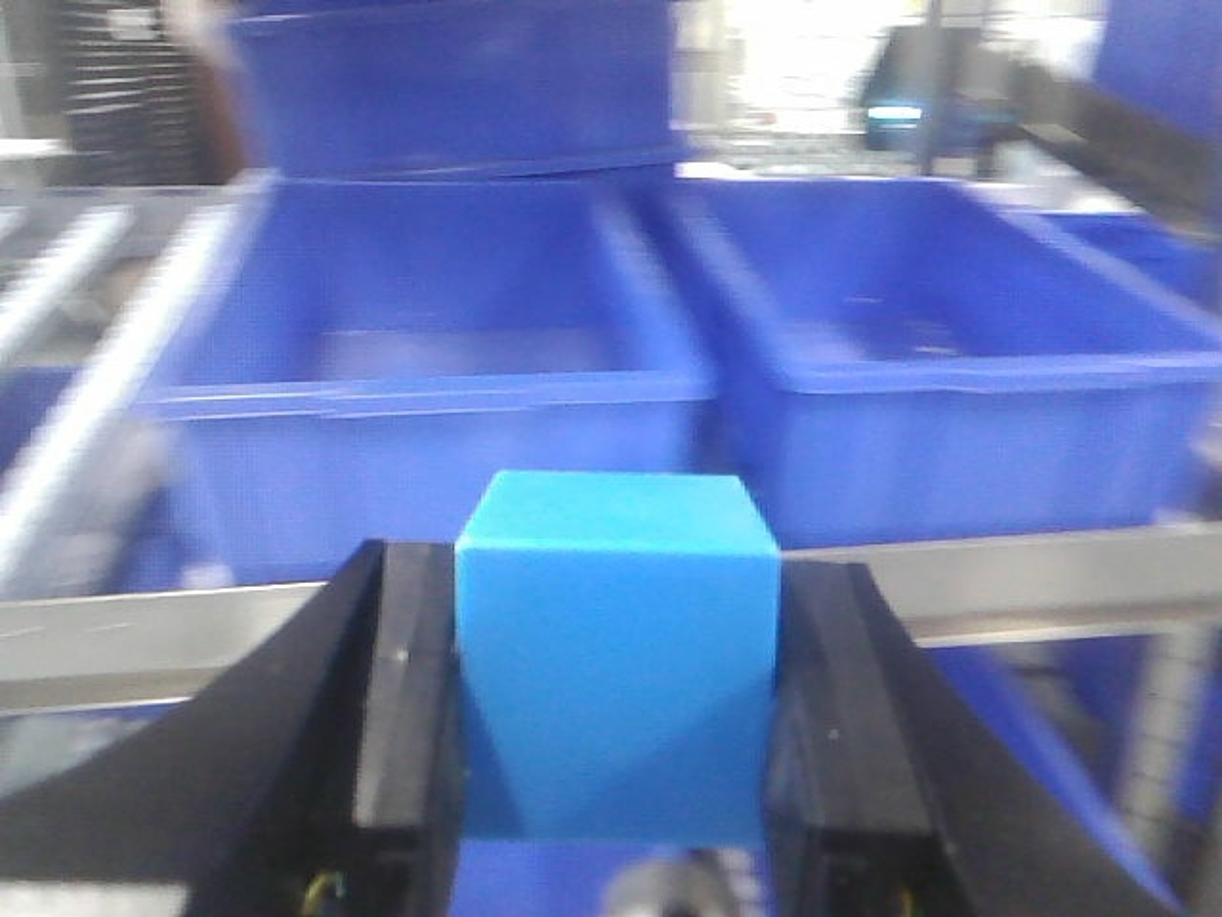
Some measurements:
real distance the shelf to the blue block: 28 inches
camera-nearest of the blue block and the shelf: The blue block
